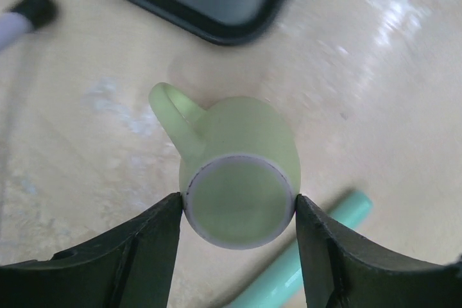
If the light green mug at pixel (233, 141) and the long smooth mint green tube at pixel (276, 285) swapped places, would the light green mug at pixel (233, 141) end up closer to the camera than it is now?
no
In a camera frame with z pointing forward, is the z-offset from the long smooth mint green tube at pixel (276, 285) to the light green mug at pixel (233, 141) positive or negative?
negative
